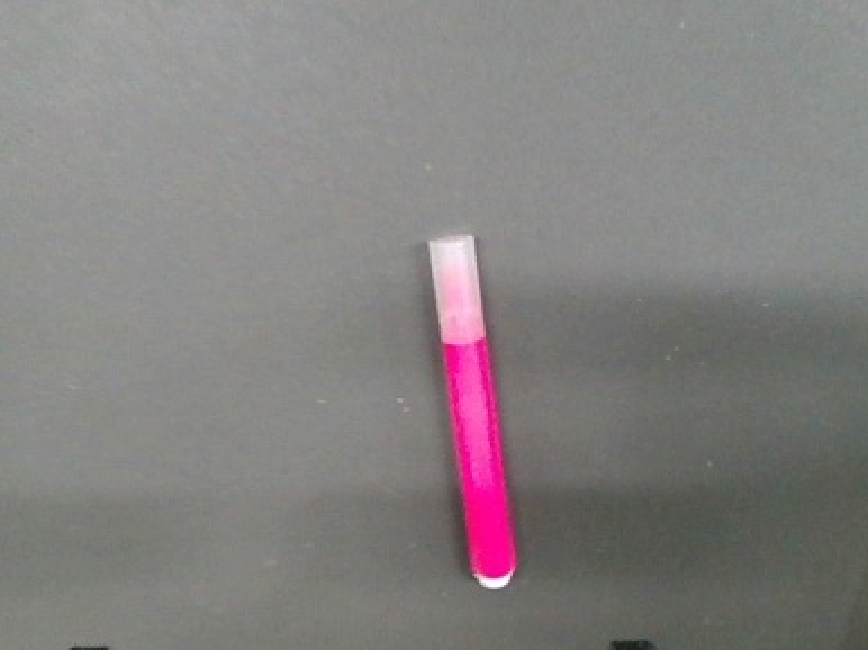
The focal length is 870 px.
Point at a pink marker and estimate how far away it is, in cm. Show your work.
Location: (450, 253)
Edge pixels: (451, 236), (496, 584)
Apparent size = sqrt((496 - 451)**2 + (584 - 236)**2) = 351 px
Physical size ~ 13.0 cm
Depth = focal length * physical size / apparent size = 870 * 13.0 / 351 = 32.2 cm
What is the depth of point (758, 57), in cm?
28.6
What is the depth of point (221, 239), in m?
0.298
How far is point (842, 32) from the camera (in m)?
0.284
